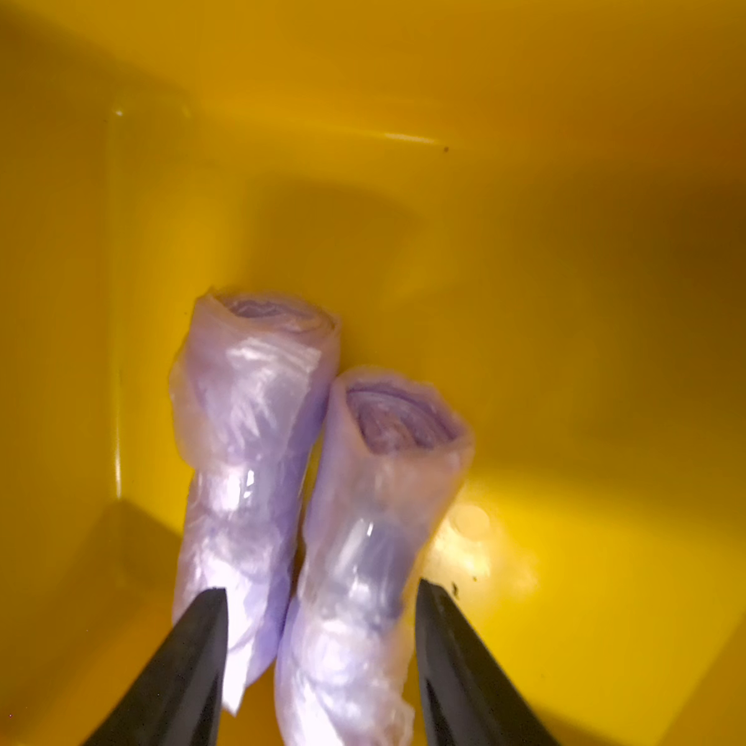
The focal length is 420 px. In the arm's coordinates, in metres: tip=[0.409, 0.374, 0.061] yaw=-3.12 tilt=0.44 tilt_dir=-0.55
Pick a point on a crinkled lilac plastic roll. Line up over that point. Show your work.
Crinkled lilac plastic roll: pixel (257, 359)
Spot straight below the gripper: (325, 609)
Error right in the image ≈ -0.015 m
Error up in the image ≈ 0.053 m
Image right, in the arm's axes = (cos(yaw), sin(yaw)) = (cos(-3.12), sin(-3.12)) = (-1.000, -0.022)
Image up, in the arm's axes = (-sin(yaw), cos(yaw)) = (0.022, -1.000)
Move = error right * image right + error up * image up = -0.015 * (-1.000, -0.022) + 0.053 * (0.022, -1.000) = (0.016, -0.053) m
Goal = tip + move = (0.409, 0.374) + (0.016, -0.053) = (0.425, 0.321) m
Distance to move = sqrt(0.016^2 + (-0.053)^2) = 0.055 m
Lined up already (within 0.02 m)? 0.055 >= 0.02, so no
